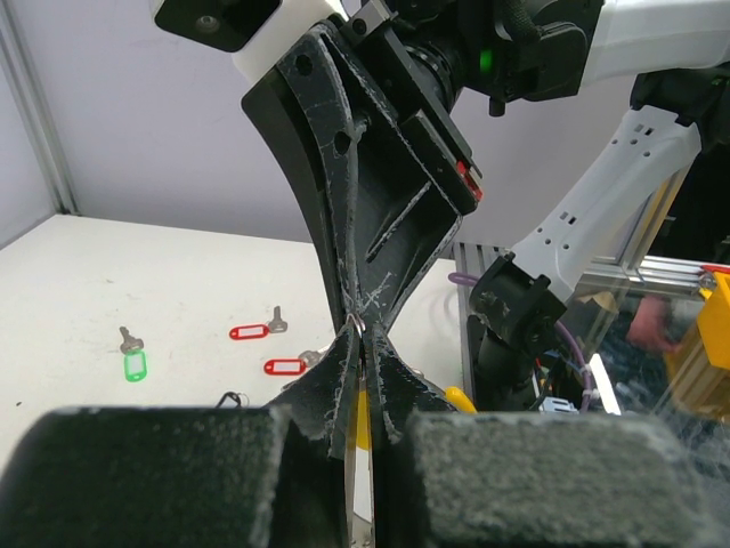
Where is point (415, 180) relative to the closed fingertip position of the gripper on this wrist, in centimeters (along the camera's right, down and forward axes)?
(2.2, -6.0, 4.5)

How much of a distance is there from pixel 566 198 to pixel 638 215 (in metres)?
0.361

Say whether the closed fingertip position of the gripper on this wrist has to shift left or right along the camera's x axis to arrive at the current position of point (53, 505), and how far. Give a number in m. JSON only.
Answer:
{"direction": "left", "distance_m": 0.021}

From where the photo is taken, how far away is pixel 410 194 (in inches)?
7.71

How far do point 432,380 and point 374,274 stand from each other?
375 mm

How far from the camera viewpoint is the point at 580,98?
0.633 m

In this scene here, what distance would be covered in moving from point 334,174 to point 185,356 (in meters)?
0.426

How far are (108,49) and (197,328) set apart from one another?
45.6 cm

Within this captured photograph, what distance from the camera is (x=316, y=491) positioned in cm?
5.0

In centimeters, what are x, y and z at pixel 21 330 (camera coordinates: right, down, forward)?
(-42.5, 6.4, 54.5)

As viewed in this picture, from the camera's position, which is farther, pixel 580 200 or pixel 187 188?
pixel 187 188

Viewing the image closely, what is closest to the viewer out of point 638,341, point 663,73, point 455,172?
point 455,172

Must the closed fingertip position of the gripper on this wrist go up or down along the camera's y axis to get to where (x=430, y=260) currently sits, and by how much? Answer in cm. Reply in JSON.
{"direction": "up", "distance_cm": 2.6}

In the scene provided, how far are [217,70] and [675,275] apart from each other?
80.5 cm

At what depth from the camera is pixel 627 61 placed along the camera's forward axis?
1.013 ft

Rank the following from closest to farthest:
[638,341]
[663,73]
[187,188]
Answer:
[663,73]
[638,341]
[187,188]

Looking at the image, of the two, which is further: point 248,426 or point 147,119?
point 147,119

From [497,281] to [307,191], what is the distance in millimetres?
315

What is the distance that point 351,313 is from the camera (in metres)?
0.164

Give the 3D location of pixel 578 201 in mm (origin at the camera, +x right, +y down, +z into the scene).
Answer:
(207, -75, 432)

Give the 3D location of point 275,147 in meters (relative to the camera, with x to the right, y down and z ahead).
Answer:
(-0.039, -0.056, 0.193)

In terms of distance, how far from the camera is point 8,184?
0.719 m

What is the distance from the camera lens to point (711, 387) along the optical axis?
1.785 ft

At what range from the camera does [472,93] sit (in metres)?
0.651

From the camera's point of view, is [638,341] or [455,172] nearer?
[455,172]

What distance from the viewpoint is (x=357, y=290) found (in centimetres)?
16.7

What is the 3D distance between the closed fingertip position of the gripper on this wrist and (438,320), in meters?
0.476
